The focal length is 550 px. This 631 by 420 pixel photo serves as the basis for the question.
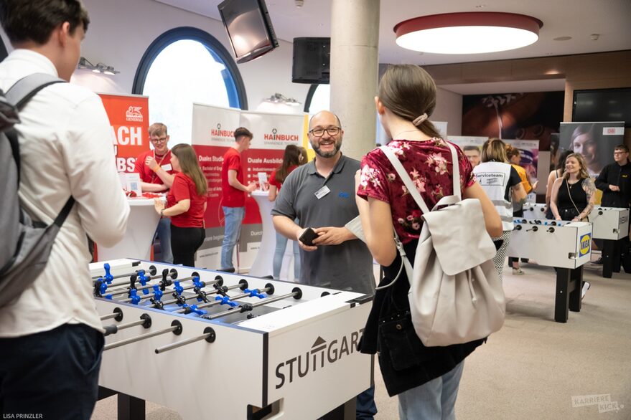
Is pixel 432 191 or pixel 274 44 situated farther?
pixel 274 44

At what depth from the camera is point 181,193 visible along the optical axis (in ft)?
15.8

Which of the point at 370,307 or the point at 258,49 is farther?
the point at 258,49

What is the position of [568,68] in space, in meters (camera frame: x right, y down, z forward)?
(4.81, -2.70, 10.54)

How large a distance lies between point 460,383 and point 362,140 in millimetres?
1938

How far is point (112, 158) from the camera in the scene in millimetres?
1276

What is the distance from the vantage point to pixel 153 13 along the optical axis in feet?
24.3

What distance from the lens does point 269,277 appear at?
245cm

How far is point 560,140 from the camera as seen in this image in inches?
380

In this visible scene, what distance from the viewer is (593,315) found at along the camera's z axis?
17.7 ft

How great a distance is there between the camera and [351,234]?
2605mm

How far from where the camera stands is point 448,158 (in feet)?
5.51

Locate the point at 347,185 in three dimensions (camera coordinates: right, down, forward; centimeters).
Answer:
(16, -12, 276)

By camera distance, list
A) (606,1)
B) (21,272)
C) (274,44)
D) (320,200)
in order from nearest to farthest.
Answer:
1. (21,272)
2. (320,200)
3. (274,44)
4. (606,1)

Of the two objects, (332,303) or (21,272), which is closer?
(21,272)

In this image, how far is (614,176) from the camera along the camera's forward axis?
800 centimetres

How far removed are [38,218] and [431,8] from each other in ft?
23.3

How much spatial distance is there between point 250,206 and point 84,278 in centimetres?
601

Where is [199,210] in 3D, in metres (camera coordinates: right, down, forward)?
(-1.05, 0.00, 5.00)

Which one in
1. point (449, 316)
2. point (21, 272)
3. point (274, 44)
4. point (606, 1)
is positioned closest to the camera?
point (21, 272)

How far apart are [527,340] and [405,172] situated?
139 inches

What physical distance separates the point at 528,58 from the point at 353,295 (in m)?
10.3

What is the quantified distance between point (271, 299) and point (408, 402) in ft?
2.24
